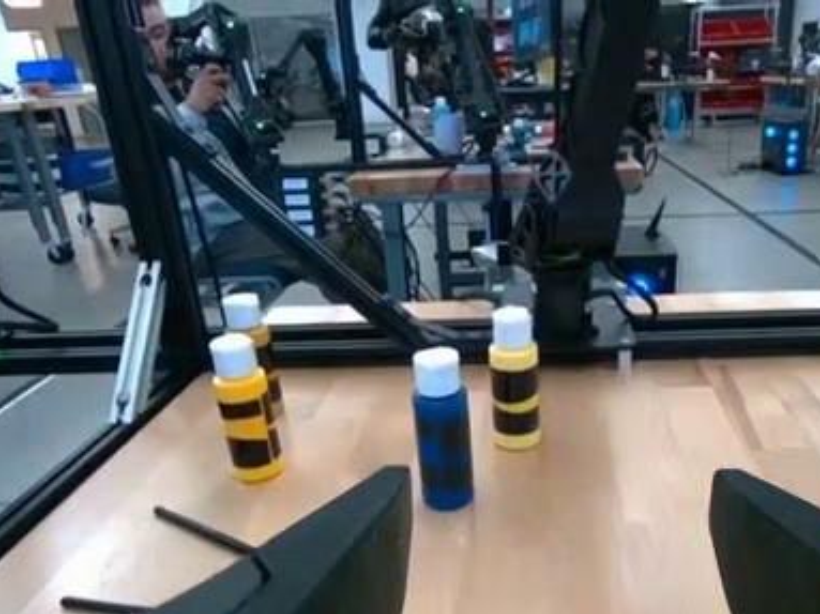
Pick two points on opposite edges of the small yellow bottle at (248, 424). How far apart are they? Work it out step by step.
Real size ≈ 10.2 cm
Endpoints: (229, 334), (261, 480)
Size in pixels = √((261 − 229)² + (480 − 334)²) = 149 px
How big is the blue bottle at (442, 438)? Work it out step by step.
Real size ≈ 10.2 cm
Endpoints: (436, 349), (448, 509)
Size in pixels = √((448 − 436)² + (509 − 349)²) = 160 px
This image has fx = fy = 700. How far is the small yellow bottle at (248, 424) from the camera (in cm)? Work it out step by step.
Depth = focal length × real size / size in pixels = 700 × 10.2 / 149 = 47.9 cm
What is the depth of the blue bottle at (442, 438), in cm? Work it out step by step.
Depth = focal length × real size / size in pixels = 700 × 10.2 / 160 = 44.6 cm
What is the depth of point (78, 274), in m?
3.890
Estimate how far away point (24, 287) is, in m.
3.748
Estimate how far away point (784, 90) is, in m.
5.450
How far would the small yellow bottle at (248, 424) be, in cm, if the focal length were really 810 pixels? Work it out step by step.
Depth = focal length × real size / size in pixels = 810 × 10.2 / 149 = 55.4 cm
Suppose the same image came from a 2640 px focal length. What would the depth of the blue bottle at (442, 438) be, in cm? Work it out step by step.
Depth = focal length × real size / size in pixels = 2640 × 10.2 / 160 = 168.3 cm
